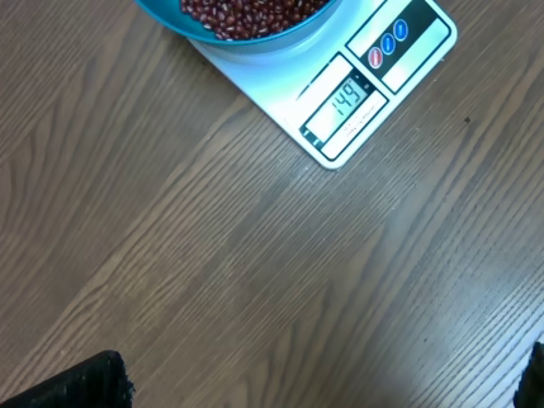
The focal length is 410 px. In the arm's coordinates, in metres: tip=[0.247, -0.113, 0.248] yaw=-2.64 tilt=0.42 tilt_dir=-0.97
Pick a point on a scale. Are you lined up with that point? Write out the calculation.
Scale: pixel (330, 82)
Where the gripper would land: (342, 257)
Offset right in the picture ≈ -0.011 m
Offset up in the picture ≈ 0.142 m
Picture right, in the arm's axes = (cos(yaw), sin(yaw)) = (cos(-2.64), sin(-2.64)) = (-0.877, -0.481)
Picture up, in the arm's axes = (-sin(yaw), cos(yaw)) = (0.481, -0.877)
Move = offset right * picture right + offset up * picture up = -0.011 * (-0.877, -0.481) + 0.142 * (0.481, -0.877) = (0.078, -0.119) m
New position = tip + move = (0.247, -0.113) + (0.078, -0.119) = (0.325, -0.232) m
Distance to move = sqrt(0.078^2 + (-0.119)^2) = 0.142 m
Lined up (within 0.02 m)? 0.142 >= 0.02, so no
